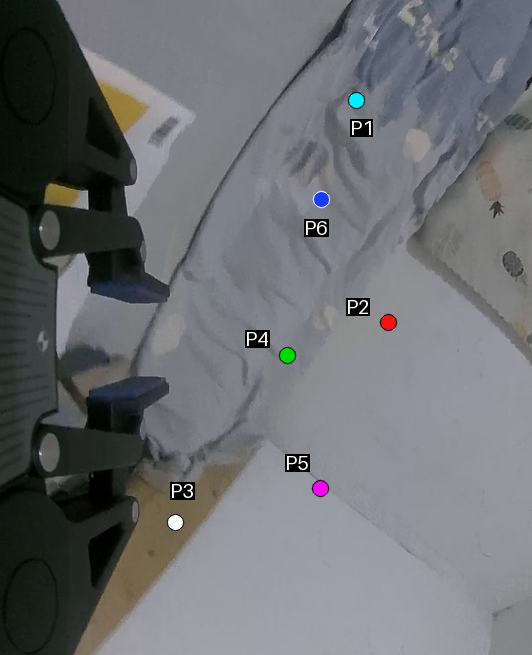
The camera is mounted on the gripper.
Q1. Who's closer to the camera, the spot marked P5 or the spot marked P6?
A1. The spot marked P6

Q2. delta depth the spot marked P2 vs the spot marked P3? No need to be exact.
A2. 232 millimeters

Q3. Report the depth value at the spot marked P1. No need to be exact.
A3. 559 millimeters

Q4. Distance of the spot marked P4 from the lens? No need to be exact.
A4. 1115 millimeters

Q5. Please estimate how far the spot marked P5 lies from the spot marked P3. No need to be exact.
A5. 780 millimeters

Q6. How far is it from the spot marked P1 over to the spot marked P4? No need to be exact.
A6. 740 millimeters

